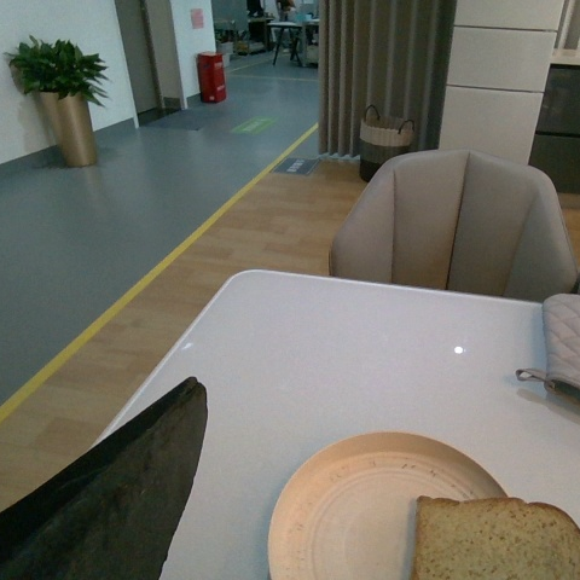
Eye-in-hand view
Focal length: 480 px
* **the bread approach depth from the fingertips:** 16.6 centimetres.
* **TCP correction for the bread:** Right 11.1 centimetres and down 30.1 centimetres.
